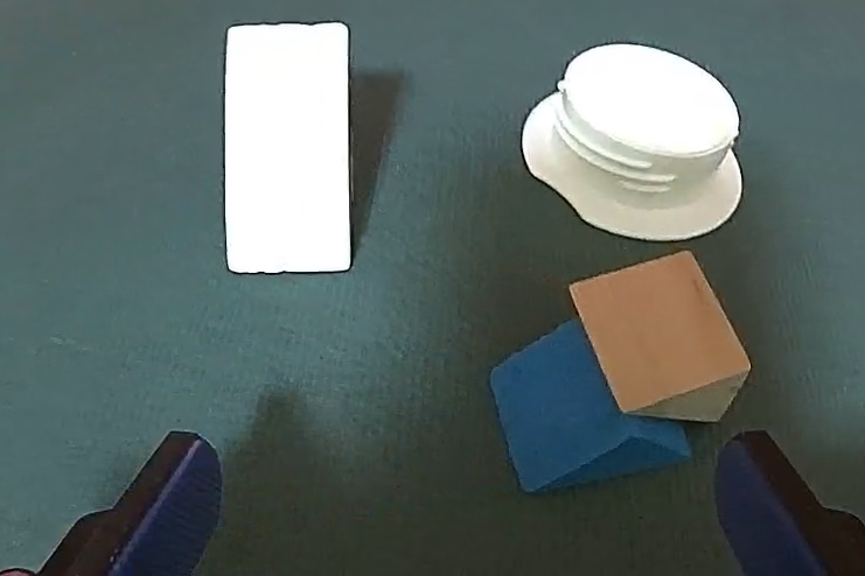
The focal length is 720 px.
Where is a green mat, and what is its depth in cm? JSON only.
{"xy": [1, 379], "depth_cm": 14.1}
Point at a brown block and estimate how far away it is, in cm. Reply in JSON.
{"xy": [660, 344], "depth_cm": 13.6}
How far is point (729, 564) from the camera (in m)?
0.13
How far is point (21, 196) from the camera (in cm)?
18.1
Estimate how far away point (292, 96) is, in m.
0.16
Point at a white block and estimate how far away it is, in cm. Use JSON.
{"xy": [287, 149], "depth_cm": 16.2}
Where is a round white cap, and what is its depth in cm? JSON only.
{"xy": [636, 138], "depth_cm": 18.1}
